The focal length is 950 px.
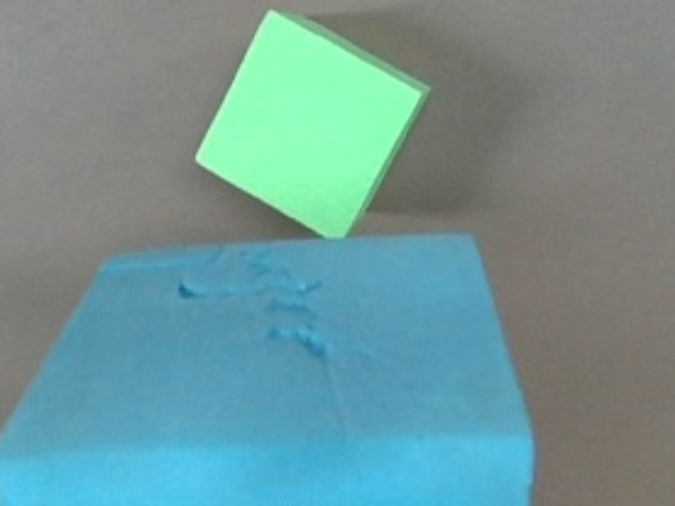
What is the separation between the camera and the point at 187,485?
0.11 meters

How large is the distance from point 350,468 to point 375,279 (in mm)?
43

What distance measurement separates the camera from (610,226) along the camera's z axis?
14.61 inches

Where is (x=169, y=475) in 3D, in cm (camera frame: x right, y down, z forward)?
(-1.9, 2.4, 10.9)

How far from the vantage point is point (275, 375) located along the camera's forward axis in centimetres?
12.1

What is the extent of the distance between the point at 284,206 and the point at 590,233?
0.12 meters

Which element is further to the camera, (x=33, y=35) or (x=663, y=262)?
(x=33, y=35)

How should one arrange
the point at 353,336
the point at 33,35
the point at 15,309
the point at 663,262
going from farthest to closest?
the point at 15,309
the point at 33,35
the point at 663,262
the point at 353,336

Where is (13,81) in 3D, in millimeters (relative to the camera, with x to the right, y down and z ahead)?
(-141, -75, 407)

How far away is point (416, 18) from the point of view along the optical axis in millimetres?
366

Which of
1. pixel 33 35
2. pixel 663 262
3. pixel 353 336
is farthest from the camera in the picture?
pixel 33 35

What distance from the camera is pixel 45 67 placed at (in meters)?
0.40

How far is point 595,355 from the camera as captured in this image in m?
0.39

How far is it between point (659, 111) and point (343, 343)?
0.877 feet

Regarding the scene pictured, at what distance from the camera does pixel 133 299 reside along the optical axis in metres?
0.14

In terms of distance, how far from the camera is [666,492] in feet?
1.29

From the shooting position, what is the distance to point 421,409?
11.2 centimetres

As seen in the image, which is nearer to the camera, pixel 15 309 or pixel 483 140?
pixel 483 140

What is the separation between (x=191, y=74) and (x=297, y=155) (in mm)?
88

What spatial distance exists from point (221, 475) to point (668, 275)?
0.982 feet

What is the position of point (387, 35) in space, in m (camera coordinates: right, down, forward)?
(0.020, -0.087, 0.370)

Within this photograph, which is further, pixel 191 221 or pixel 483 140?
pixel 191 221

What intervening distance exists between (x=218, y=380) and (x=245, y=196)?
0.927 ft
